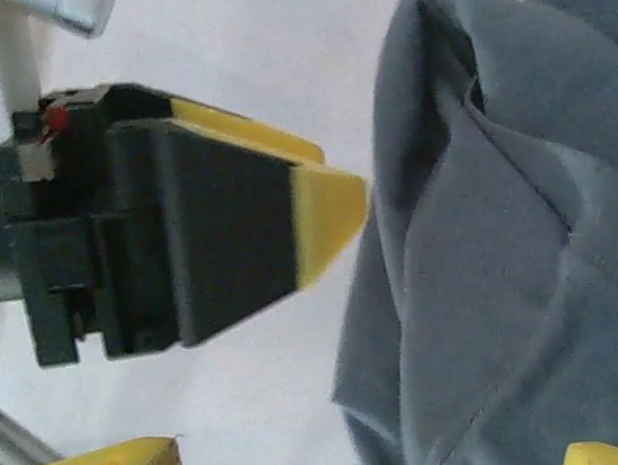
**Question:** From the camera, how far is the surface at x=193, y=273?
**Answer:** 165 millimetres

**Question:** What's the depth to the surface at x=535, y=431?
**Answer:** 163 millimetres

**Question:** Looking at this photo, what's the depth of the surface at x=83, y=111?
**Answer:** 179 millimetres

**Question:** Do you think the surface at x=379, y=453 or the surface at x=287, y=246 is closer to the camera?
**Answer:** the surface at x=287, y=246

